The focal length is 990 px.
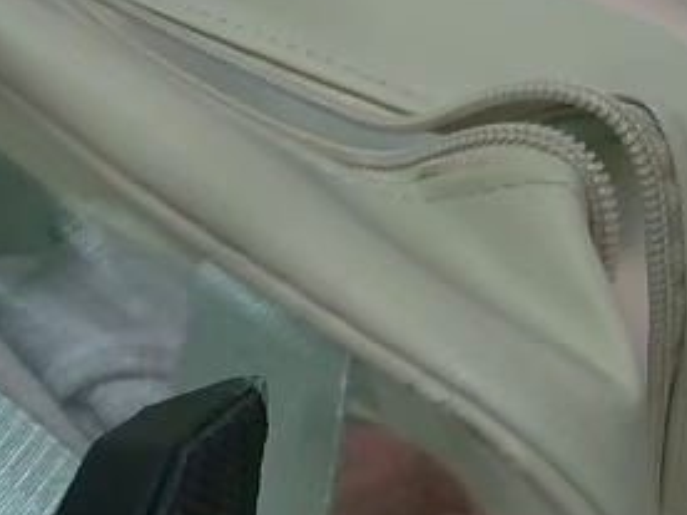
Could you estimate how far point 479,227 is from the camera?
0.363ft

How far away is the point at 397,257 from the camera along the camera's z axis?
0.11 meters

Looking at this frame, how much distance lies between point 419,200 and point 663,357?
1.49 inches

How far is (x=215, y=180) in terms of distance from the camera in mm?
119

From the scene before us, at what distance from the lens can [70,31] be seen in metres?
0.14

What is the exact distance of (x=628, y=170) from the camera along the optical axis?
0.11m

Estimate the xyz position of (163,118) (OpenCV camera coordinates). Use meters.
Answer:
(-0.022, -0.017, 0.125)

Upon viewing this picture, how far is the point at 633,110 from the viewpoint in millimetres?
113

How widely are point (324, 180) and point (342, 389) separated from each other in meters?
0.03

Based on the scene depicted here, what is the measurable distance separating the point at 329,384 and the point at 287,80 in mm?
51

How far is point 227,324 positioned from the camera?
0.12m

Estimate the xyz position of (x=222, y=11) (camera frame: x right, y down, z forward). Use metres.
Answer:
(-0.019, -0.039, 0.161)

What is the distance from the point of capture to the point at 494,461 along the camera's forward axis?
0.10m

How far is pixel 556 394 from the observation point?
0.325ft

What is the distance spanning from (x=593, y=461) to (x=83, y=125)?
7.6cm

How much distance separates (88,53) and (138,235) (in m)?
0.02

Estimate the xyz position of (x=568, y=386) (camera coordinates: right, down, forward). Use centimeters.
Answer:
(2.3, 1.3, 9.9)
